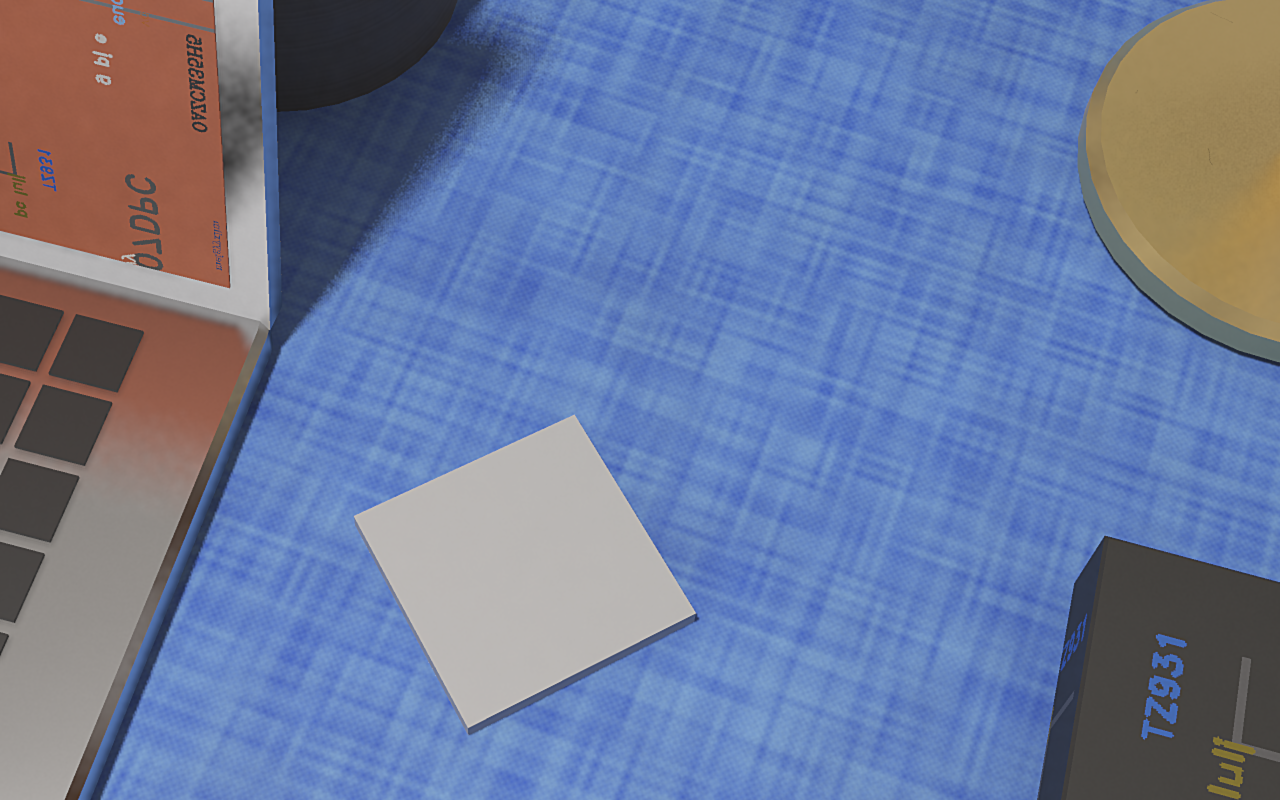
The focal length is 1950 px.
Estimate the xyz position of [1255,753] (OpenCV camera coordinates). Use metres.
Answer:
(0.124, 0.071, 0.391)

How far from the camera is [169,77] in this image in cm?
39.4

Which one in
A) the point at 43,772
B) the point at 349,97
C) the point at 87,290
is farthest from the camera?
the point at 349,97

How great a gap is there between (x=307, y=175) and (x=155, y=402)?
0.08 metres

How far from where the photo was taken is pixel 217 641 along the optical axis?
1.368ft

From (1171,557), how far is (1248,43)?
158 mm

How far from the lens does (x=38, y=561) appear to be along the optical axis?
1.343ft

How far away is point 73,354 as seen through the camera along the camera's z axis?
0.43 meters

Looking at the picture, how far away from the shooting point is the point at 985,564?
438 millimetres

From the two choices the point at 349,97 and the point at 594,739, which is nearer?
the point at 594,739

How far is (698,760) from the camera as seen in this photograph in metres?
0.41

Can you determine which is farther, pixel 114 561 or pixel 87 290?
pixel 87 290

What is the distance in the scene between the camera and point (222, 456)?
0.43 metres

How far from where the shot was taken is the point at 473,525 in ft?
1.41

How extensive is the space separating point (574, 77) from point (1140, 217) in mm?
145

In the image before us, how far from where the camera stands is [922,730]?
0.42 meters

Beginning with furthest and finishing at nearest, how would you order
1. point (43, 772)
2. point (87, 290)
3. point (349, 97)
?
point (349, 97) > point (87, 290) > point (43, 772)

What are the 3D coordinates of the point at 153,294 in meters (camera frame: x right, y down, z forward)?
(-0.111, -0.024, 0.444)

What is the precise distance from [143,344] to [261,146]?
0.205 feet

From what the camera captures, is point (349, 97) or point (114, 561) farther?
point (349, 97)

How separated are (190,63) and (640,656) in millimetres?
156

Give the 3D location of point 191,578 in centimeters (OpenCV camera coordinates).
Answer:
(-9.8, 3.9, 42.4)

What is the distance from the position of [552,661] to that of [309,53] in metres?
0.16
